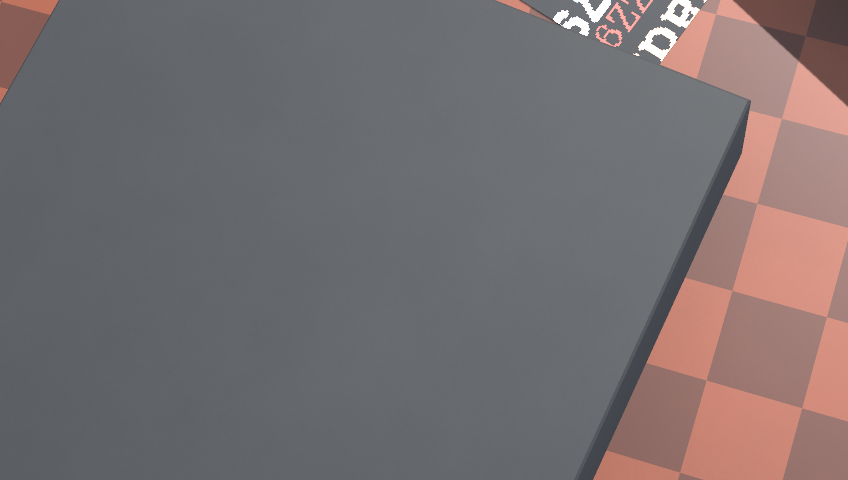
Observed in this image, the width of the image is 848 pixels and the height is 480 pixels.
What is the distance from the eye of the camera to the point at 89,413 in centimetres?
47.4

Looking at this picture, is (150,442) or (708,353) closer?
(150,442)

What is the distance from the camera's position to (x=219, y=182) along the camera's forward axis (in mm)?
490

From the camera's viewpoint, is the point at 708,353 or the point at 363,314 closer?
the point at 363,314

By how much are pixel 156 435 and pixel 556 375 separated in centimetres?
11.3

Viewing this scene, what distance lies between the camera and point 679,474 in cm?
49.5

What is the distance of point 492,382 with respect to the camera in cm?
46.3

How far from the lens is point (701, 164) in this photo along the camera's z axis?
1.556 feet

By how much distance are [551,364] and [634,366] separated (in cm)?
2.7

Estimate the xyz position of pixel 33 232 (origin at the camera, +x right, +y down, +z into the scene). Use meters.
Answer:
(-0.114, -0.002, 0.493)

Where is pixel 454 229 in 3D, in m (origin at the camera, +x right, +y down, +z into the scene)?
(0.009, -0.003, 0.477)

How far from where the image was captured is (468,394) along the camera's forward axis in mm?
463

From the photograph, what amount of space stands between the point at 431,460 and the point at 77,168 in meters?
0.138

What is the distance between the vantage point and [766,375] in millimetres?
501

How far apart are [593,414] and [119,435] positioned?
0.133 meters

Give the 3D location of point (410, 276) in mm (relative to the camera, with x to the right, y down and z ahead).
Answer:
(-4, 10, 475)

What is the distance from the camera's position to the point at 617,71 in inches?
19.11

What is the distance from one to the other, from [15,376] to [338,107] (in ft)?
0.397

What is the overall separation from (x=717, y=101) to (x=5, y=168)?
0.689 ft

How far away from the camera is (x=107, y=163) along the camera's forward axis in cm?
49.6
